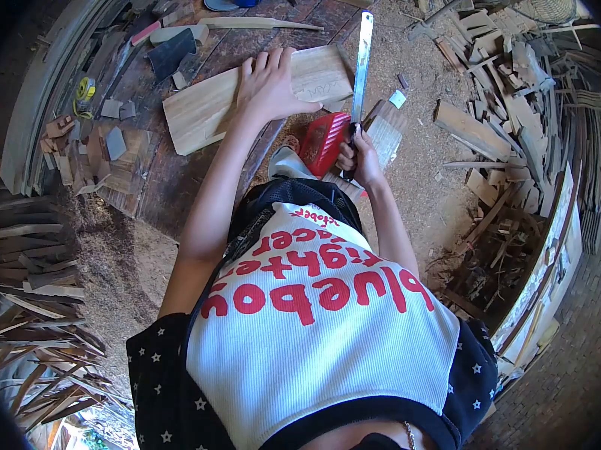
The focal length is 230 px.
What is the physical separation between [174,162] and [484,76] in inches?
85.38

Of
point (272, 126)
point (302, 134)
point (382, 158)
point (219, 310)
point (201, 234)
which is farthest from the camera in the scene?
point (302, 134)

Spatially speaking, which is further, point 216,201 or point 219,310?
point 216,201

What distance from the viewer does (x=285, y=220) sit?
279mm

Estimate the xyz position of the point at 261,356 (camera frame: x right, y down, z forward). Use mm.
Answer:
(-29, 95, 144)

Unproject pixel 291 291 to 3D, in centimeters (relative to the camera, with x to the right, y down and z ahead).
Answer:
(-0.8, 5.4, 18.1)

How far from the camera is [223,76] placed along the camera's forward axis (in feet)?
0.944

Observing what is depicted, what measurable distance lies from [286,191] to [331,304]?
0.783ft

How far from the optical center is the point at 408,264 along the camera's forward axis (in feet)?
1.211

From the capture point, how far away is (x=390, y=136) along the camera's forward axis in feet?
2.286

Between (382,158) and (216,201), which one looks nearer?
(216,201)

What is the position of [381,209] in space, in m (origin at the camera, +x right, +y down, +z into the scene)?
(0.141, -0.027, 0.386)

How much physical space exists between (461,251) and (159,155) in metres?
1.886

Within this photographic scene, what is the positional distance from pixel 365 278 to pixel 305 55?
34.1 cm

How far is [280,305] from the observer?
0.170 m

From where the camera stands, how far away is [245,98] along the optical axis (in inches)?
10.95

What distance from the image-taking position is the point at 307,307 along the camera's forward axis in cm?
17.1

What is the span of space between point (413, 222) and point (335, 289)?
1.391 meters

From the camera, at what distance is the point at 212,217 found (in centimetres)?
28.1

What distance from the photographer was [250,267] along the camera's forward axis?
0.202 meters

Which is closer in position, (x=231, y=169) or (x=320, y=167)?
(x=231, y=169)

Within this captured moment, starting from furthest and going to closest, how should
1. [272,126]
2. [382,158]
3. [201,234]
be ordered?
1. [382,158]
2. [272,126]
3. [201,234]

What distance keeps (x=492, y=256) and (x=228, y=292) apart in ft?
6.783
